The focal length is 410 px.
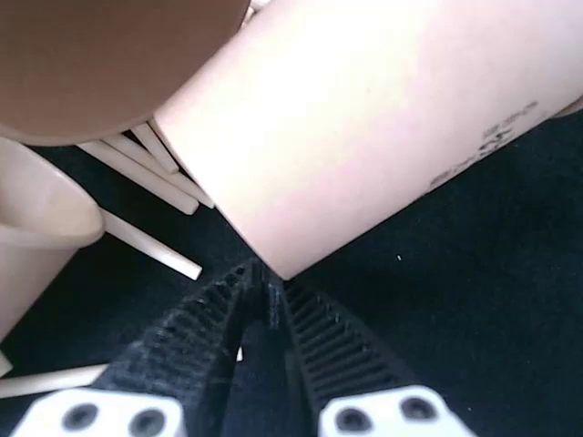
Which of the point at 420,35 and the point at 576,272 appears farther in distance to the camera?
the point at 576,272

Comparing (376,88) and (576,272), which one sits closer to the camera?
(376,88)

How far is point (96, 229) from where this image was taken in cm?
11.5

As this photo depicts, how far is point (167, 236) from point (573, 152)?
13.7 cm

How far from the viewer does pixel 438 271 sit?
0.135m

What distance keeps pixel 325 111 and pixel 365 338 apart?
5.2cm

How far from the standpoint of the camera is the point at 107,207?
136 mm

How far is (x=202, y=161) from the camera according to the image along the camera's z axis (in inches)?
3.17

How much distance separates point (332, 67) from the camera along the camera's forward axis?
0.247 ft

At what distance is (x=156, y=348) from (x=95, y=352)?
0.054m

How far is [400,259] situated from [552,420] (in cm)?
7.2

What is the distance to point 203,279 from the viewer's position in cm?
13.5

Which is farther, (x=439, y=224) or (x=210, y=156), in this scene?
(x=439, y=224)

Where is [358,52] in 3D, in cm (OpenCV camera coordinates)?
(1.3, -2.9, 7.5)

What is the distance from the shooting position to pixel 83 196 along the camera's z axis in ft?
0.414

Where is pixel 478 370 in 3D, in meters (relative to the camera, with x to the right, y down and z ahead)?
(0.062, 0.051, 0.134)

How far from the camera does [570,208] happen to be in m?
0.136

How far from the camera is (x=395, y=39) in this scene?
0.242ft

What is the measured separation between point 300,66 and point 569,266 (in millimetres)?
116

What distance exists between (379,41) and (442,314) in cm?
9.4

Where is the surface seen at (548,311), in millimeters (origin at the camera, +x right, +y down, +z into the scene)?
(85, 32, 135)
